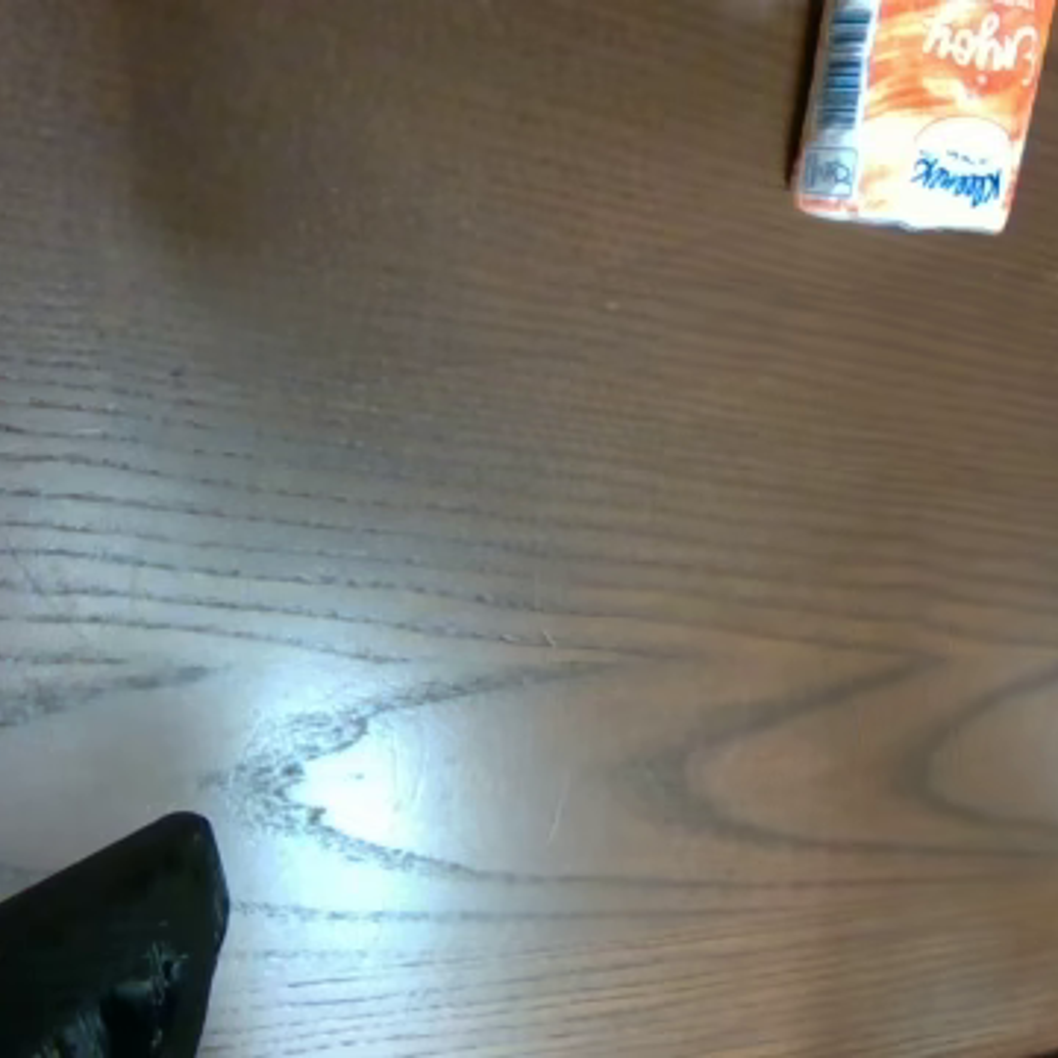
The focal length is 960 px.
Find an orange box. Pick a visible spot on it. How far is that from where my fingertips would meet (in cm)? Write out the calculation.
Where the fingertips would meet: at (660, 869), depth ~ 9.5 cm
Orange box: at (930, 63), depth ~ 22.0 cm
Ahead = object depth - fingertip depth = 22.0 - 9.5 = 12.5 cm
Right of the fingertips ~ 6.1 cm
Down from the fingertips ~ -14.3 cm
Straight-line distance = sqrt(ahead**2 + right**2 + down**2) = sqrt(12.5**2 + 6.1**2 + (-14.3)**2) = 19.9 cm
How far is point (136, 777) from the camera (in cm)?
23.2
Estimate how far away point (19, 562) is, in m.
0.207
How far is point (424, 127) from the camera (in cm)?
21.2
